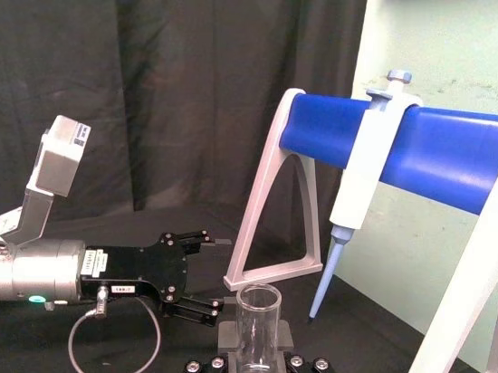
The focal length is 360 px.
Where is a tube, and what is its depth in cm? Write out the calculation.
Pixel: (258, 299)
Edges: (238, 344), (277, 344)
Apparent size = 277 − 238 = 39 px
Physical size ≈ 1.5 cm
Distance from the camera = focal length × physical size ÷ apparent size = 360 × 1.5 ÷ 39 = 13.8 cm
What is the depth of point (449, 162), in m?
0.267
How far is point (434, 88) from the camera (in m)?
0.666
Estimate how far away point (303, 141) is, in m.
0.416
